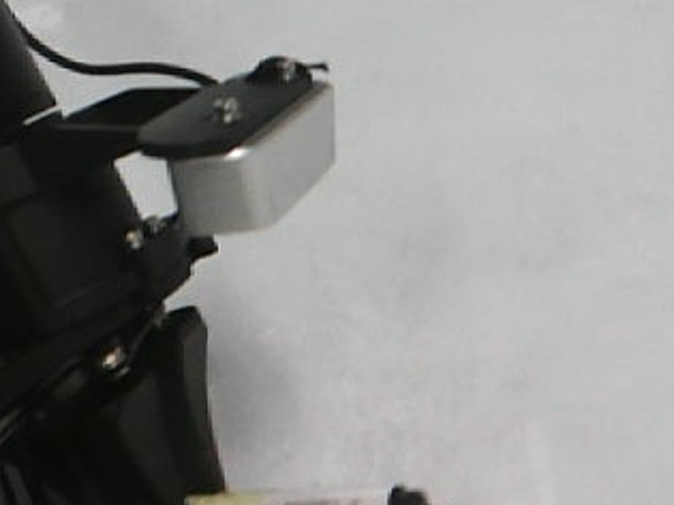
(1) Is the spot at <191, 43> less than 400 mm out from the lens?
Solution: No.
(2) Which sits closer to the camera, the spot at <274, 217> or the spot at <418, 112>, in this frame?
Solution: spot at <274, 217>
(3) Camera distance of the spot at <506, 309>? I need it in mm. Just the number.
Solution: 392
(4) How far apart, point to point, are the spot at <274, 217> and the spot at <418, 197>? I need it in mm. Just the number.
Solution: 184
